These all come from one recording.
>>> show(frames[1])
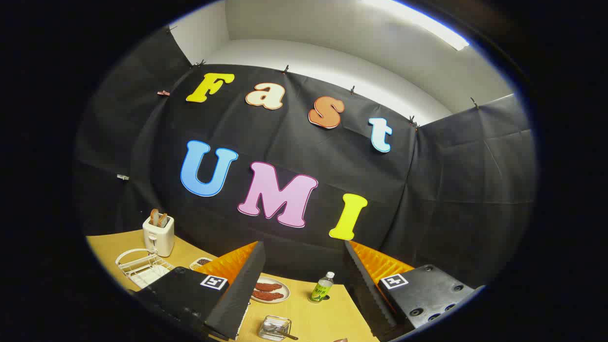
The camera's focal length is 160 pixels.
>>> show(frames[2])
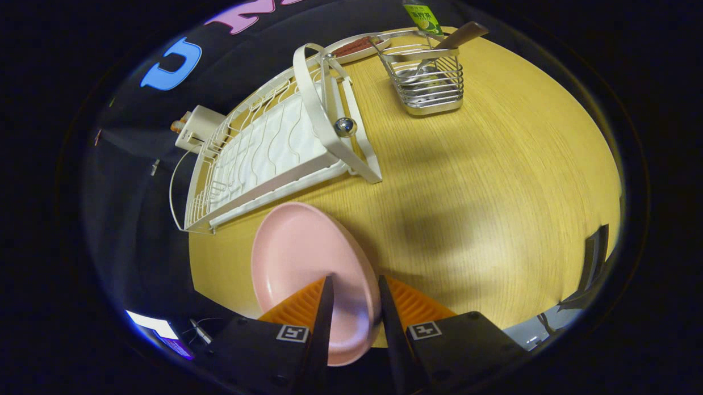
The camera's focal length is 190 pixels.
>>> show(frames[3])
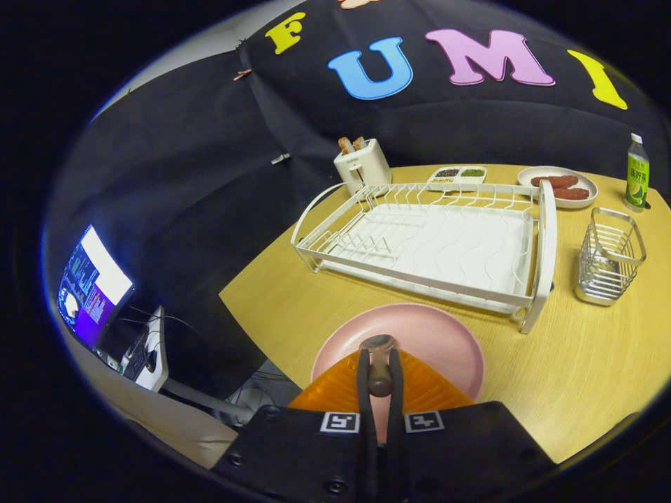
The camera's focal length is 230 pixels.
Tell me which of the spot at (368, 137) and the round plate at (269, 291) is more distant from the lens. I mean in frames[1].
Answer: Farther: the spot at (368, 137)
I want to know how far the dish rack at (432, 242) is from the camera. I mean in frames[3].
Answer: Its depth is about 36.8 centimetres.
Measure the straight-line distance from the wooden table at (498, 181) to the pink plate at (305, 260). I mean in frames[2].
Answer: It comes to 21.2 centimetres.
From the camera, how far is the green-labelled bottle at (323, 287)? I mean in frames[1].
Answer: 43.3 centimetres, roughly.
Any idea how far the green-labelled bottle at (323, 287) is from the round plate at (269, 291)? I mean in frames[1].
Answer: approx 22.6 centimetres
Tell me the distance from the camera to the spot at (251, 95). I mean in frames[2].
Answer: 52.7 centimetres or so.
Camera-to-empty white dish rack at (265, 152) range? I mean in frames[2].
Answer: 29.5 centimetres.
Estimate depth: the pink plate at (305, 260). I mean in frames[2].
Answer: Looks like 18.3 centimetres.
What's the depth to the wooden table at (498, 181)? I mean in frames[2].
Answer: I'd say 12.9 centimetres.
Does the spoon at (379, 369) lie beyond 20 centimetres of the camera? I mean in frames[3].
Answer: Nope
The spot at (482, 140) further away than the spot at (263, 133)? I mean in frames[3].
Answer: Nope
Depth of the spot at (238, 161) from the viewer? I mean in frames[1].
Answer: Roughly 77.0 centimetres from the viewpoint.
